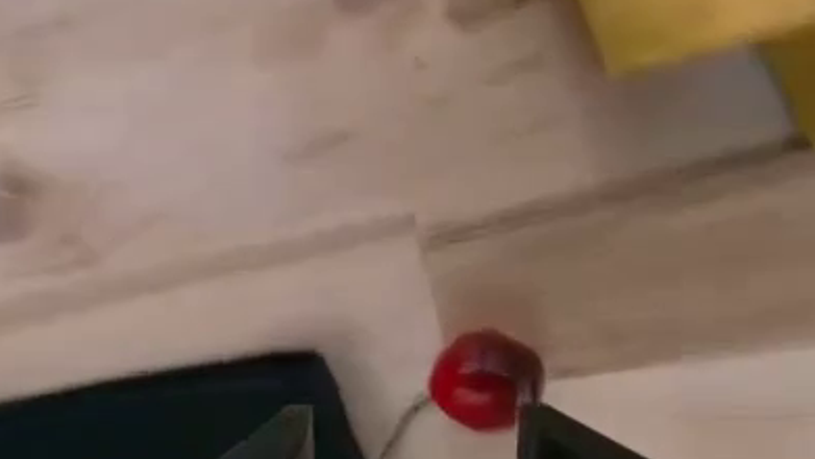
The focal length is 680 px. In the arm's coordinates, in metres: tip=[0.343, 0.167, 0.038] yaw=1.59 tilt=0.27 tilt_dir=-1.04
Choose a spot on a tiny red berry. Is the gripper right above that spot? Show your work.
Tiny red berry: at (488, 380)
Spot straight below the gripper: (452, 333)
Gap right in the picture ≈ 0.008 m
Gap up in the picture ≈ -0.006 m
Picture right, in the arm's axes = (cos(yaw), sin(yaw)) = (cos(1.59), sin(1.59)) = (-0.019, 1.000)
Picture up, in the arm's axes = (-sin(yaw), cos(yaw)) = (-1.000, -0.019)
Move = gap right * picture right + gap up * picture up = 0.008 * (-0.019, 1.000) + (-0.006) * (-1.000, -0.019) = (0.006, 0.008) m
Target = tip + move = (0.343, 0.167) + (0.006, 0.008) = (0.349, 0.175) m
Length of the move = sqrt(0.006^2 + 0.008^2) = 0.010 m
Lined up (within 0.02 m)? 0.010 < 0.02, so yes
